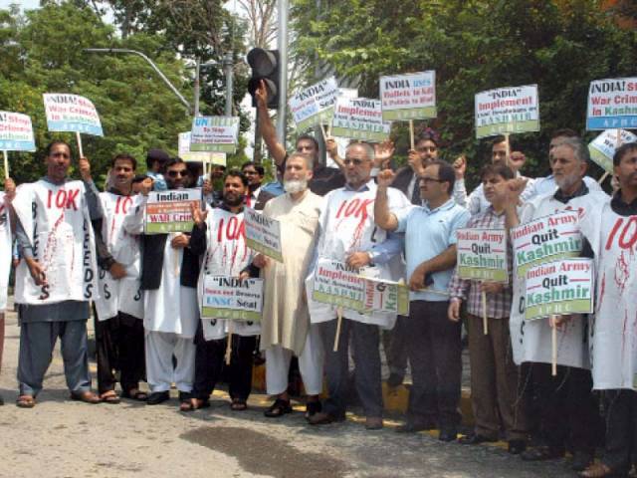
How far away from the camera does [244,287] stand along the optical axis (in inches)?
324

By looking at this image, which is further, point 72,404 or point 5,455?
point 72,404

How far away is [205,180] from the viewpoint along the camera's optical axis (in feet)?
31.0

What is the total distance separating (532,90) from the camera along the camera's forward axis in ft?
25.9

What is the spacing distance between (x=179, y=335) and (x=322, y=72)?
601 inches

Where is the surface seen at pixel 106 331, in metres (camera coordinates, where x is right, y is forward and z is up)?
(-1.81, 8.89, -0.79)

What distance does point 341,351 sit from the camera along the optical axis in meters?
7.92

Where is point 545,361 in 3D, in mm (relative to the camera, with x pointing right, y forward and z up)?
(1423, 6504, -769)

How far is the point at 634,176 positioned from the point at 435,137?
9.44ft

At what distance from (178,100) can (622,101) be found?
92.2ft

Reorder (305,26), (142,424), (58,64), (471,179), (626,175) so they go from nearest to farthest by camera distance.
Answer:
(626,175), (142,424), (471,179), (305,26), (58,64)

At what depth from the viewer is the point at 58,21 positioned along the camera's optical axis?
35812 mm

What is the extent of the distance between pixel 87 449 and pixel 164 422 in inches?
40.8

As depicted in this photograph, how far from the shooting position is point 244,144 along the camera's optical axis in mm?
32844

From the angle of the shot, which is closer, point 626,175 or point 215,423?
point 626,175

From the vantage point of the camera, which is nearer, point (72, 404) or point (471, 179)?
point (72, 404)

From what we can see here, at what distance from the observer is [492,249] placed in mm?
6926

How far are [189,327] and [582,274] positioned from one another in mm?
3586

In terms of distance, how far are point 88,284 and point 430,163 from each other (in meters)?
2.96

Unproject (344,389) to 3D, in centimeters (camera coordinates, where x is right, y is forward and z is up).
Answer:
(20, 796, -116)

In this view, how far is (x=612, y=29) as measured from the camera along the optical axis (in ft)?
47.9

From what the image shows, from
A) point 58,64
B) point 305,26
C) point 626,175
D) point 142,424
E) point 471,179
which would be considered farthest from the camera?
point 58,64

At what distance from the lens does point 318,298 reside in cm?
768
